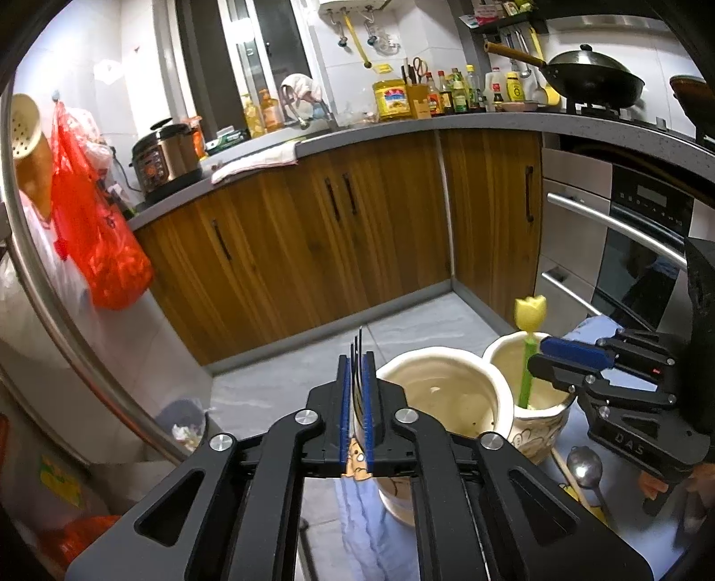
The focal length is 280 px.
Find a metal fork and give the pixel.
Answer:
[357, 353]

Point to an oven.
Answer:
(625,250)

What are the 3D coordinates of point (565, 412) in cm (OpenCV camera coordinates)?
(14.7, 8.3, 14.1)

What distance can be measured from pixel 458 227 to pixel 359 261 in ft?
1.339

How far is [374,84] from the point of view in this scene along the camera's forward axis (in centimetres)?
105.9

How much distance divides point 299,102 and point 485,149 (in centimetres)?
80.6

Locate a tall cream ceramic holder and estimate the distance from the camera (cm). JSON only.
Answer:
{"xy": [439, 402], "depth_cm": 16.7}

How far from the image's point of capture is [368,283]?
109.8 cm

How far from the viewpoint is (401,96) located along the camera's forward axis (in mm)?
1052

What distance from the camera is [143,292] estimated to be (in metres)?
0.635

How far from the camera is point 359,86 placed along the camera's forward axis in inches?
43.99

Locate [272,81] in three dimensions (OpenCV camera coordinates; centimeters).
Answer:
(-46.8, -118.0, 112.1)

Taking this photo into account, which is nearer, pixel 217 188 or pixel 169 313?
pixel 217 188

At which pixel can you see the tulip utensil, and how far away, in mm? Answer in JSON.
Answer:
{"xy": [529, 340], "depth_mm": 169}

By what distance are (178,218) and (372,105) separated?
1068mm

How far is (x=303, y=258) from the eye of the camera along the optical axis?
966mm

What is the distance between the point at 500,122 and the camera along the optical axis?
0.520 m

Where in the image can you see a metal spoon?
(582,465)

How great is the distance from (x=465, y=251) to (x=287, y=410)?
2.967ft

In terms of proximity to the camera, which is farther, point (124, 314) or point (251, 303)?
point (251, 303)

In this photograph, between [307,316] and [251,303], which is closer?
[251,303]

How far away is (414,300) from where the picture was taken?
1214 mm
